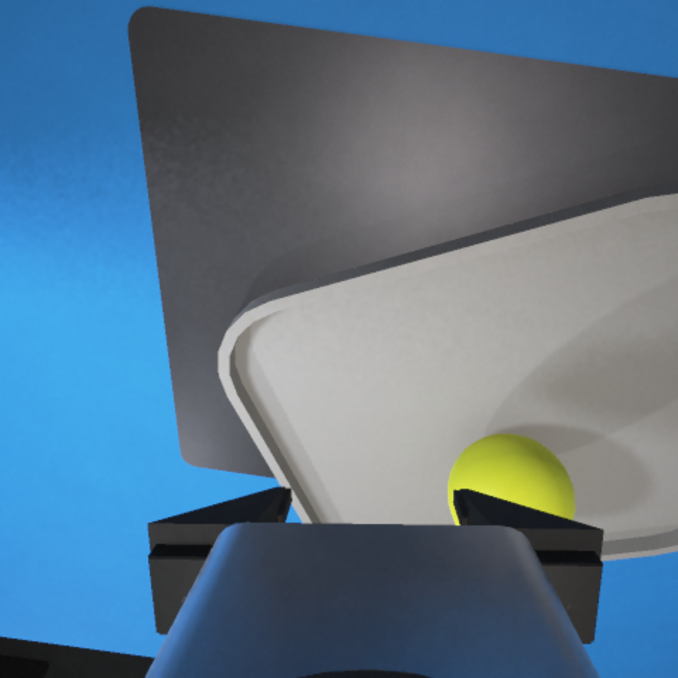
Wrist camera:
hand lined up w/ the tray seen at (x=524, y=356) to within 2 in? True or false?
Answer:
False
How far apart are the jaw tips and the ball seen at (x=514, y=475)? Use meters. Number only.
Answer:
0.110
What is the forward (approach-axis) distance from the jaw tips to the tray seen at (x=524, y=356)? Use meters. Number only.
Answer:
0.106
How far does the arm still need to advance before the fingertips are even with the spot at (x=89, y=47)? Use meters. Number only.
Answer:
0.067
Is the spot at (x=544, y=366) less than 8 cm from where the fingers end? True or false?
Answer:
False
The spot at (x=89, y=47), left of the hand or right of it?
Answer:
left
